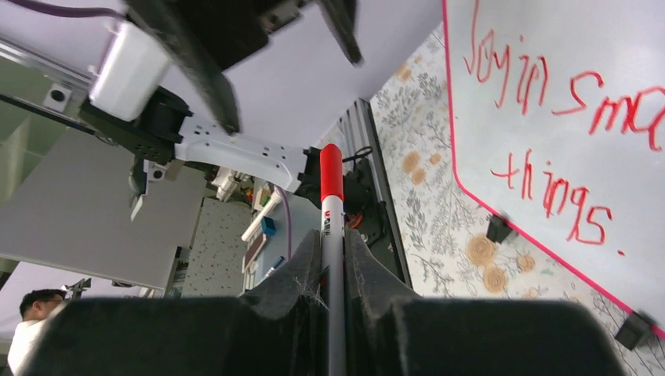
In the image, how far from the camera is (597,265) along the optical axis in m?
0.267

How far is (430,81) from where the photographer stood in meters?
0.620

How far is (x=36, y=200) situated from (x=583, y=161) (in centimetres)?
260.5

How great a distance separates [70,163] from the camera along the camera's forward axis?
220.0 cm

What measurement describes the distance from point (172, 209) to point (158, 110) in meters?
2.201

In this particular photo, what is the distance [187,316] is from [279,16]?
0.748 feet

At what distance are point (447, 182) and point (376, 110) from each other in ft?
1.014

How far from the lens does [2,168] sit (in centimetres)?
272.2

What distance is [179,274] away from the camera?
2233 mm

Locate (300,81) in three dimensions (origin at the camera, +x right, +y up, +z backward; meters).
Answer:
(-0.082, 0.262, -0.799)

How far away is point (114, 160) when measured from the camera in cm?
237.5

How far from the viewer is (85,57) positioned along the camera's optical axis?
2.312ft

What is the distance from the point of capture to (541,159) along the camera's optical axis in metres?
0.285

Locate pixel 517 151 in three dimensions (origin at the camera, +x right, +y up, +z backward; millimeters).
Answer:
(168, 37, -310)

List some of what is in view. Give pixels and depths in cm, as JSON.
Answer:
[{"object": "whiteboard", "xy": [565, 87], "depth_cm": 23.9}, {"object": "white marker", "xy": [334, 258], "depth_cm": 10.3}]

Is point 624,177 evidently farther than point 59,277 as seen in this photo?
No

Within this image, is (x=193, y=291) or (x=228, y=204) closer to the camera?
(x=193, y=291)

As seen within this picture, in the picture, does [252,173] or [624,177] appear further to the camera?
[252,173]
